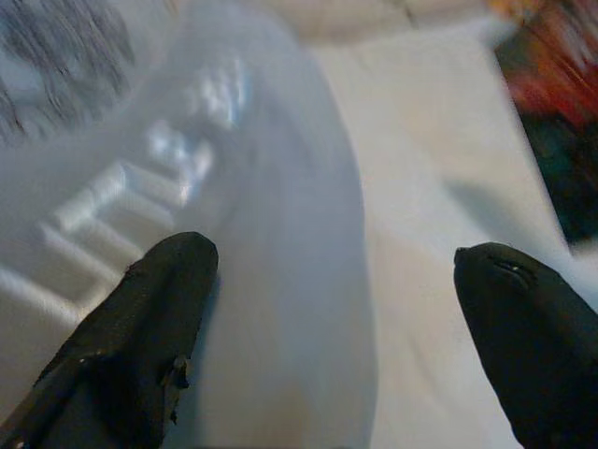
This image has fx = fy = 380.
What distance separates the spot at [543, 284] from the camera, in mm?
74 mm
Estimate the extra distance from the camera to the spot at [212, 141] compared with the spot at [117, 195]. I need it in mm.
37 mm
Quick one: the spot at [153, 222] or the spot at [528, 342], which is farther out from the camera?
the spot at [153, 222]
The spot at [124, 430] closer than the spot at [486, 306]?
yes
